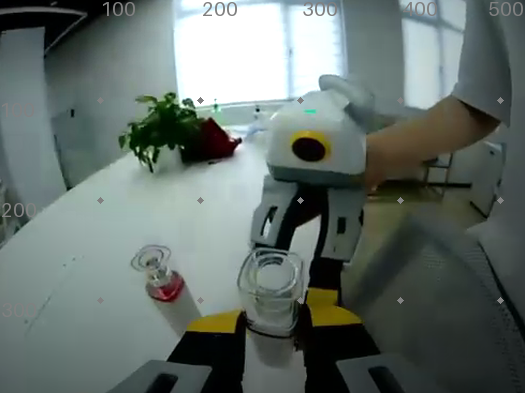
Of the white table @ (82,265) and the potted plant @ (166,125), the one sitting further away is the potted plant.
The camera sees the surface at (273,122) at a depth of 14.9 cm.
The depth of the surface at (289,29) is 184.6 cm.
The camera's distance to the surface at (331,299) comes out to 13.5 cm.
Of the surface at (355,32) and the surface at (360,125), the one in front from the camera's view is the surface at (360,125).
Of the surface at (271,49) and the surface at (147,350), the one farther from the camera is the surface at (271,49).
